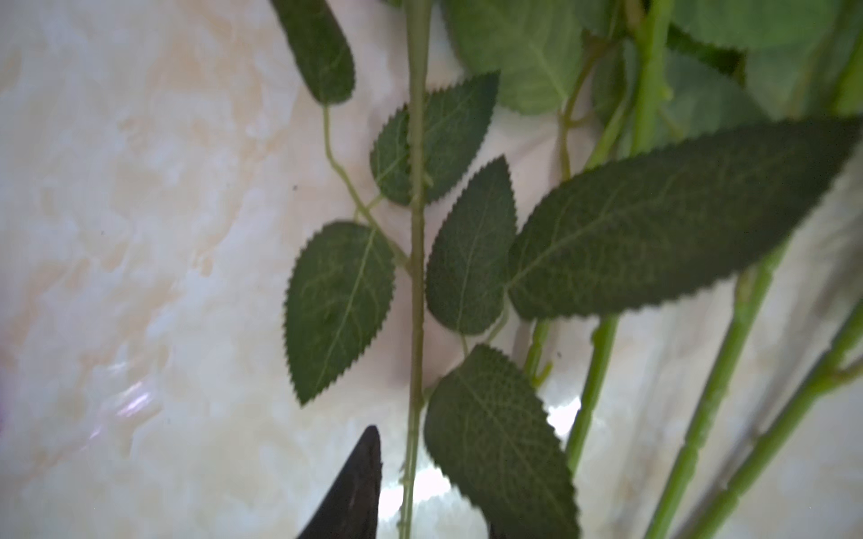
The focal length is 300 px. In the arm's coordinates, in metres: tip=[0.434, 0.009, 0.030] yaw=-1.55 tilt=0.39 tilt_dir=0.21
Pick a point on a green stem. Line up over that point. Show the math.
Green stem: at (786, 423)
Spot straight below the gripper: (428, 412)
Offset right in the picture: about 0.120 m
Offset up in the picture: about 0.002 m
Picture right, in the arm's axes = (cos(yaw), sin(yaw)) = (cos(-1.55), sin(-1.55)) = (0.021, -1.000)
Picture up, in the arm's axes = (-sin(yaw), cos(yaw)) = (1.000, 0.021)
Move = offset right * picture right + offset up * picture up = 0.120 * (0.021, -1.000) + 0.002 * (1.000, 0.021) = (0.005, -0.120) m
Goal = tip + move = (0.434, 0.009) + (0.005, -0.120) = (0.439, -0.111) m
Distance to move = sqrt(0.005^2 + (-0.120)^2) = 0.120 m
Lined up to begin with (within 0.02 m)? 0.120 >= 0.02, so no
